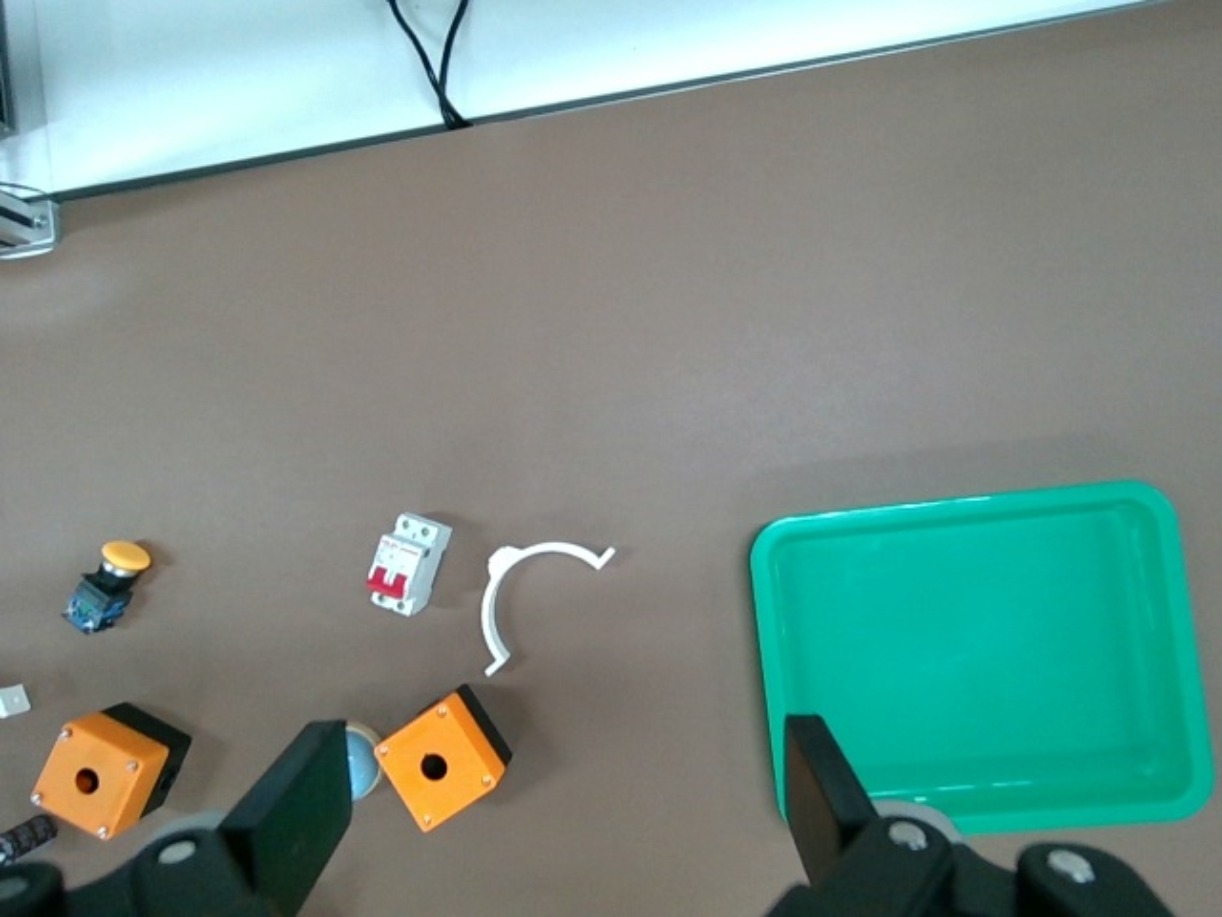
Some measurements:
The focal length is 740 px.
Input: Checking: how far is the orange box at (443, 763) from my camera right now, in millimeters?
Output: The orange box at (443, 763) lies at roughly 590 mm from the camera.
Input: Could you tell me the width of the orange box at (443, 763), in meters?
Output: The span of the orange box at (443, 763) from edge to edge is 0.09 m.
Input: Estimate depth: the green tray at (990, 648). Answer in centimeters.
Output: The camera sees the green tray at (990, 648) at a depth of 60 cm.
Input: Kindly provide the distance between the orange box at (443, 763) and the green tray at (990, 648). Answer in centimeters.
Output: The Euclidean distance from the orange box at (443, 763) to the green tray at (990, 648) measures 45 cm.
